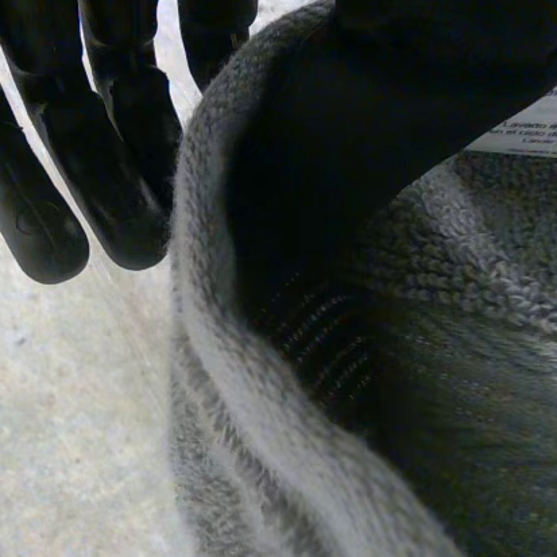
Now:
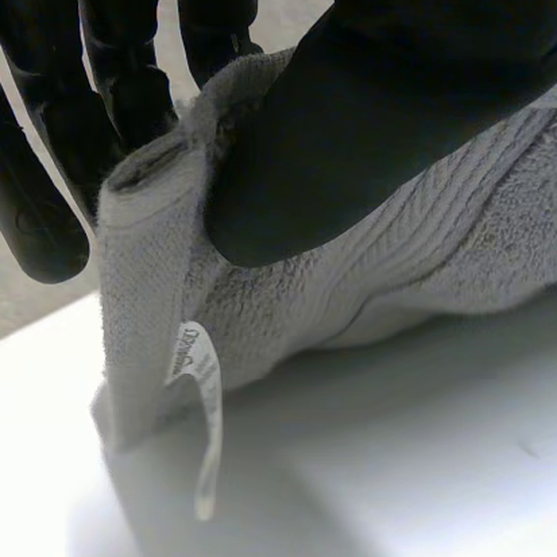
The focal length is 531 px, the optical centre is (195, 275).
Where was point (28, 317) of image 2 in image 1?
out of view
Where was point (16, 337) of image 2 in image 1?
out of view
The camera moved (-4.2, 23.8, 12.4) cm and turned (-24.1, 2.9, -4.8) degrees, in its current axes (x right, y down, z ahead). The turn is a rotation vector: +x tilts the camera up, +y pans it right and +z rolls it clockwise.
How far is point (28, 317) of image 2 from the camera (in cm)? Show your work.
In image 1: out of view, so can't triangulate
Depth by eye ≈ 62.7 cm
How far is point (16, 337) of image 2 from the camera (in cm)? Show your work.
In image 1: out of view, so can't triangulate
Depth by eye ≈ 58.5 cm
